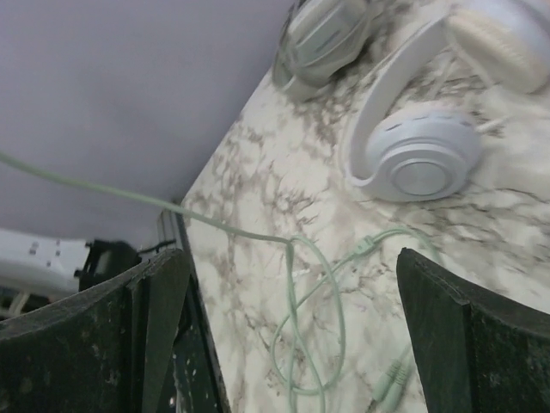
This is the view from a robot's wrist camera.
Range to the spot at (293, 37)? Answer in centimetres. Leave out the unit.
46.8
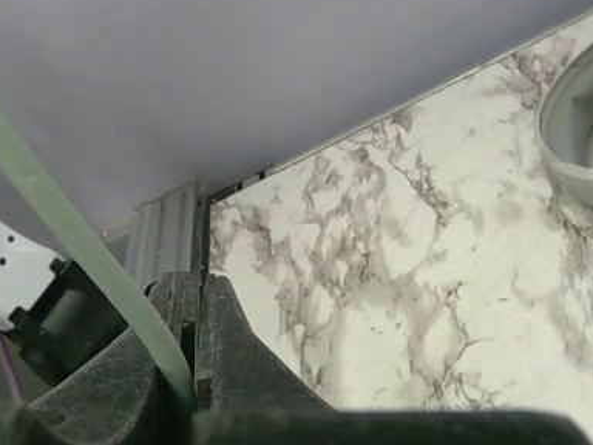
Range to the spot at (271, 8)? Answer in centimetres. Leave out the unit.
67.3
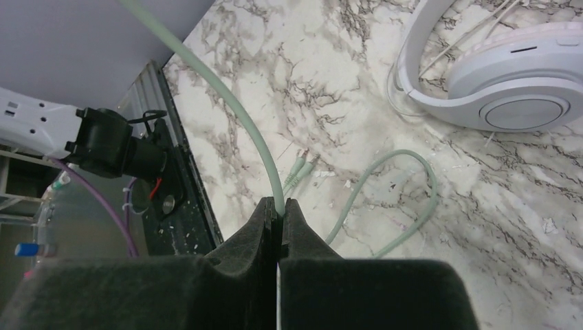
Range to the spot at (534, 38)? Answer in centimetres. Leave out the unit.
17.6
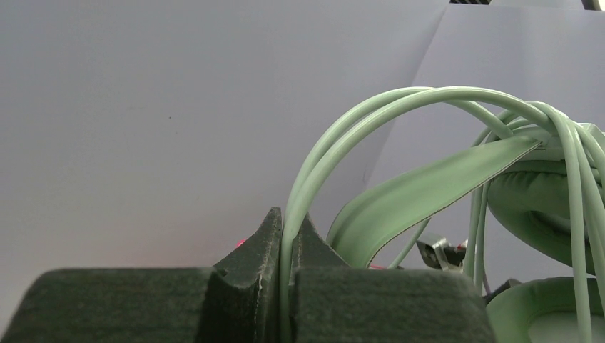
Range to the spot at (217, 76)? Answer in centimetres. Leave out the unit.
56.6
